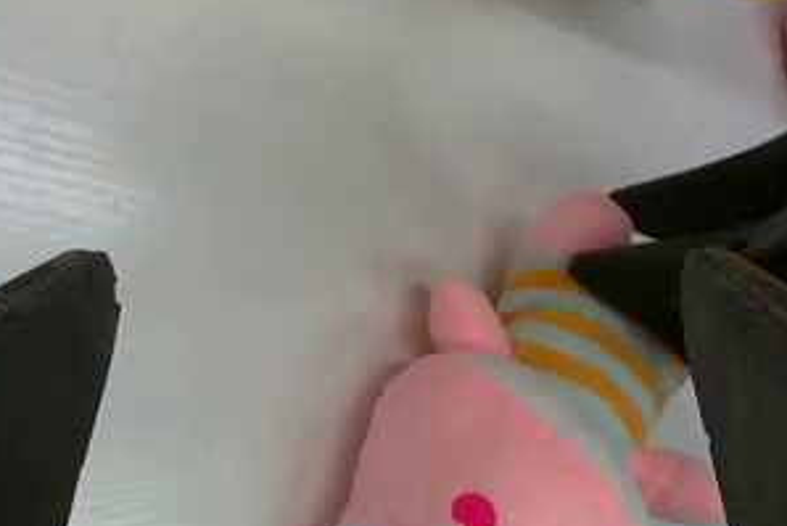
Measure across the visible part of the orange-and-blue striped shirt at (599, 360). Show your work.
Physical span ≈ 7.6 cm
Endpoints: (508, 279), (658, 413)
Span in pixels = √((658 - 508)² + (413 - 279)²) = 201 px
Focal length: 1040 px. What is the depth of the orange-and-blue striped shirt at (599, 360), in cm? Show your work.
Depth = focal length × physical span / span in pixels = 1040 × 7.6 / 201 = 39.3 cm
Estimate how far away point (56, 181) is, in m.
0.289
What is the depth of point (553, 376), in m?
0.370
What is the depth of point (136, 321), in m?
0.306
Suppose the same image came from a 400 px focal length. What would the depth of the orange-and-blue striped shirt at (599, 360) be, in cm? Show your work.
Depth = focal length × physical span / span in pixels = 400 × 7.6 / 201 = 15.1 cm
